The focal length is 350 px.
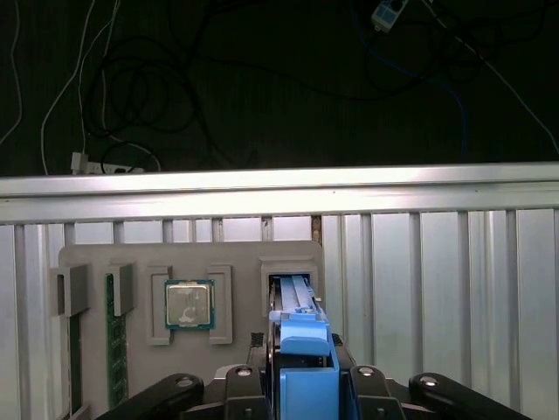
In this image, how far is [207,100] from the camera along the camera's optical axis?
3.645 ft

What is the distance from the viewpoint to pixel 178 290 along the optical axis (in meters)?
0.258

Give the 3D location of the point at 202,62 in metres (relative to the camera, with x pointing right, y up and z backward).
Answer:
(-0.250, 0.491, -1.110)

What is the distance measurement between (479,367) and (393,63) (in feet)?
3.479

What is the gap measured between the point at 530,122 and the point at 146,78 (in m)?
1.271

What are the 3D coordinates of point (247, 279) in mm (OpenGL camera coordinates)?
(-25, -51, -270)

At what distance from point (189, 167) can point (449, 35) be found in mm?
952

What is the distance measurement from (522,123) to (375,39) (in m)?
0.561

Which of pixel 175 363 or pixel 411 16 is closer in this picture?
pixel 175 363

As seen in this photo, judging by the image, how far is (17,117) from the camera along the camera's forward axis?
1122 mm

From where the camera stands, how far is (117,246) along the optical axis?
27.0 cm

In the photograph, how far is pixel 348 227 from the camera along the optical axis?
280 mm

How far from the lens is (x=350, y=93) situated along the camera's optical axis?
1117 millimetres

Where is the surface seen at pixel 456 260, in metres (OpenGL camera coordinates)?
(0.145, -0.037, -0.281)

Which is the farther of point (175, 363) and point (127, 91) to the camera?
point (127, 91)

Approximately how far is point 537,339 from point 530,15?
128.4cm

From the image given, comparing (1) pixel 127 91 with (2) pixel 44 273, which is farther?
(1) pixel 127 91

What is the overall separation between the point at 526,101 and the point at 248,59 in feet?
3.033

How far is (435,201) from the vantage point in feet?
0.920

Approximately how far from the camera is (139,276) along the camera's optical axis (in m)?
0.267

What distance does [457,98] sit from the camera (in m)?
1.124
